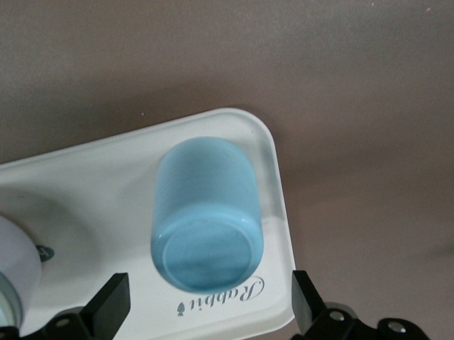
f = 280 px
How far back from the lens is the light blue cup near <207, 239>?
=> 0.130 m, roughly.
in gripper frame, up/down to the light blue cup near <207, 239>?
=> You need 0.034 m up.
